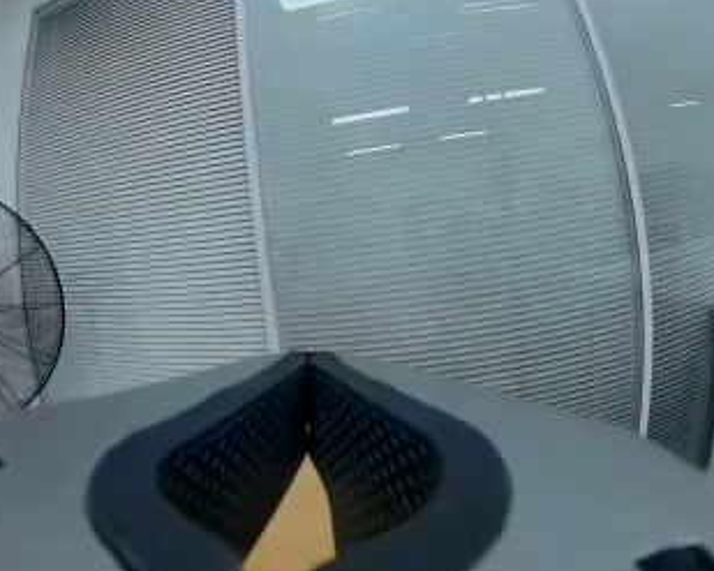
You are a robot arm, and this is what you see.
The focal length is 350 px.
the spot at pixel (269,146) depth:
928 millimeters.
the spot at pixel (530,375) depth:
991 millimeters.
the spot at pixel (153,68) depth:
908 millimeters.
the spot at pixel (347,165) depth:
924 millimeters.
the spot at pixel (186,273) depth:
1015 millimeters.
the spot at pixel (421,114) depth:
886 millimeters.
